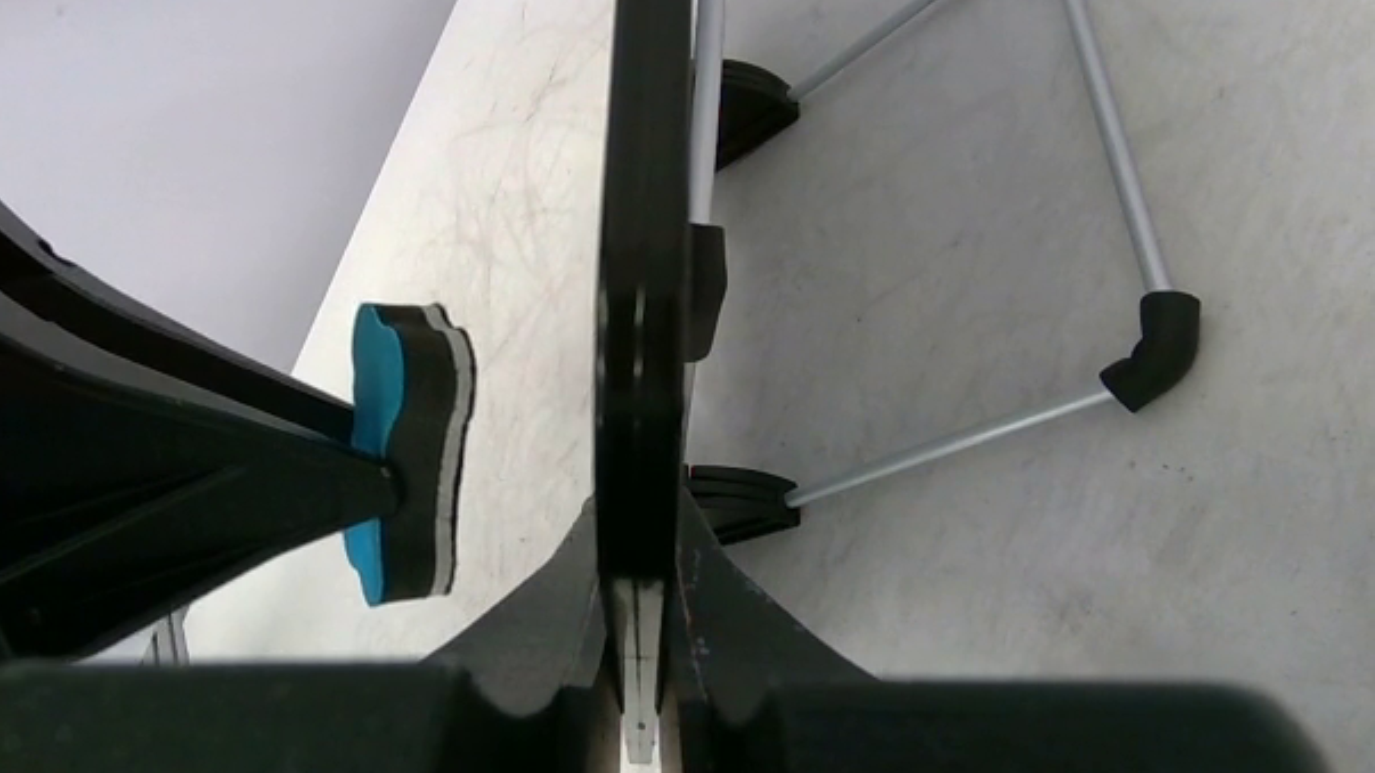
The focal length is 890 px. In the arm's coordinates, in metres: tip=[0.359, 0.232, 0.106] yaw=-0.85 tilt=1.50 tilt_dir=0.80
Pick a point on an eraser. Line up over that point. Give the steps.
Eraser: pixel (413, 452)
Going straight down, the gripper lands at: (960, 635)
Error right in the picture ≈ -0.066 m
Error up in the picture ≈ 0.035 m
Picture right, in the arm's axes = (cos(yaw), sin(yaw)) = (cos(-0.85), sin(-0.85)) = (0.660, -0.751)
Picture up, in the arm's axes = (-sin(yaw), cos(yaw)) = (0.751, 0.660)
Move = error right × picture right + error up × picture up = -0.066 × (0.660, -0.751) + 0.035 × (0.751, 0.660) = (-0.017, 0.073) m
Target = tip + move = (0.359, 0.232) + (-0.017, 0.073) = (0.342, 0.305) m
Distance to move = √((-0.017)² + 0.073²) = 0.075 m
Lined up to begin with (within 0.02 m)? 0.075 ≥ 0.02, so no
